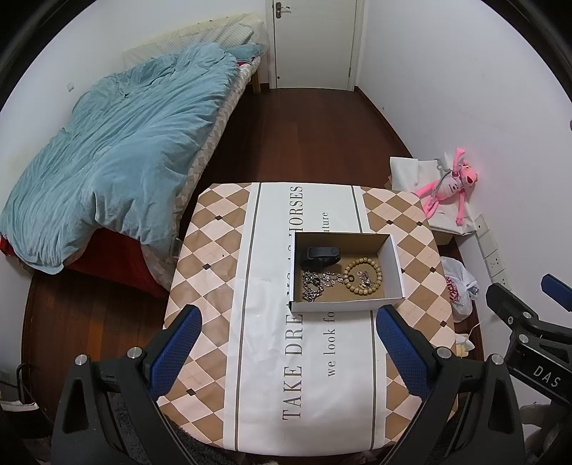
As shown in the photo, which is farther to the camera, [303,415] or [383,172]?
[383,172]

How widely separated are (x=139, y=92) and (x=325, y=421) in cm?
179.7

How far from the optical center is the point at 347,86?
1898 millimetres

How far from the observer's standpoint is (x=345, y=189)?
1.672ft

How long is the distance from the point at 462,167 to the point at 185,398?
3.742 ft

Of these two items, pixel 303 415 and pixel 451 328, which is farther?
pixel 451 328

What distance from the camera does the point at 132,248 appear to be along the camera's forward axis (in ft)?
1.466

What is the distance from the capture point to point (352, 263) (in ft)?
1.308

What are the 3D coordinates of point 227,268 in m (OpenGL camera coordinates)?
(-0.114, -0.047, -0.405)

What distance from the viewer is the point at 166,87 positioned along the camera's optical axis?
0.788 meters

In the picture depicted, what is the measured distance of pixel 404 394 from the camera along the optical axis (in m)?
0.273

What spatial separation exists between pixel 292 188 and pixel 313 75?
6.910 feet

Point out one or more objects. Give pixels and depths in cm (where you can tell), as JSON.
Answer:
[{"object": "tangled silver chain", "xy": [316, 283]}, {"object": "table", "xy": [215, 272], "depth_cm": 40.0}, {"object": "blue duvet", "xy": [118, 154], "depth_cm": 36.8}, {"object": "white cardboard box", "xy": [398, 265], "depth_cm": 32.6}, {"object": "wooden bead bracelet", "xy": [362, 278]}]

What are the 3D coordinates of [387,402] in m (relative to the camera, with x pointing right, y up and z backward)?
(0.168, -0.268, -0.269)

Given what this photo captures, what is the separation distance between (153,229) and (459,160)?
111.2cm

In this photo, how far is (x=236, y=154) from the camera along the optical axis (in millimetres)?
1291

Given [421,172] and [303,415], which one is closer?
[303,415]

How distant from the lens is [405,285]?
380mm
